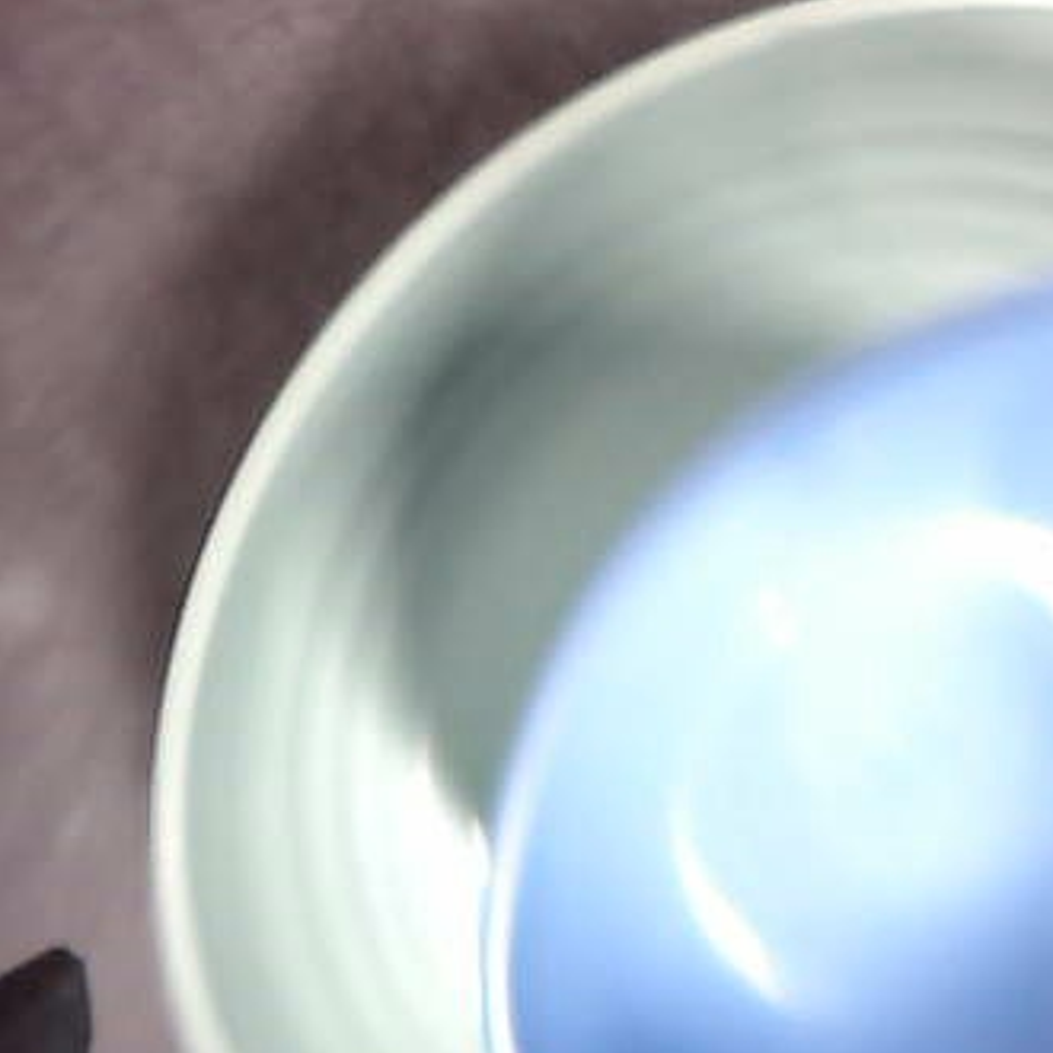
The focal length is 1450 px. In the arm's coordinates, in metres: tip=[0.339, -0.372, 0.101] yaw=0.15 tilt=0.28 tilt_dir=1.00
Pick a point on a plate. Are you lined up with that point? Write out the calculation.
Plate: pixel (384, 697)
Where the gripper would land: (568, 835)
Gap right in the image ≈ -0.020 m
Gap up in the image ≈ 0.013 m
Image right, in the arm's axes = (cos(yaw), sin(yaw)) = (cos(0.15), sin(0.15)) = (0.989, 0.149)
Image up, in the arm's axes = (-sin(yaw), cos(yaw)) = (-0.149, 0.989)
Move = gap right * image right + gap up * image up = -0.020 * (0.989, 0.149) + 0.013 * (-0.149, 0.989) = (-0.022, 0.010) m
New position = tip + move = (0.339, -0.372) + (-0.022, 0.010) = (0.317, -0.362) m
Distance to move = sqrt((-0.022)^2 + 0.010^2) = 0.024 m
Lined up (within 0.02 m)? 0.024 >= 0.02, so no
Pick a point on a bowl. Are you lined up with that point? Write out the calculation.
Bowl: pixel (1022, 888)
Where the gripper would land: (568, 835)
Gap right in the image ≈ 0.070 m
Gap up in the image ≈ -0.021 m
Image right, in the arm's axes = (cos(yaw), sin(yaw)) = (cos(0.15), sin(0.15)) = (0.989, 0.149)
Image up, in the arm's axes = (-sin(yaw), cos(yaw)) = (-0.149, 0.989)
Move = gap right * image right + gap up * image up = 0.070 * (0.989, 0.149) + (-0.021) * (-0.149, 0.989) = (0.072, -0.010) m
New position = tip + move = (0.339, -0.372) + (0.072, -0.010) = (0.411, -0.382) m
Distance to move = sqrt(0.072^2 + (-0.010)^2) = 0.073 m
Lined up (within 0.02 m)? 0.073 >= 0.02, so no
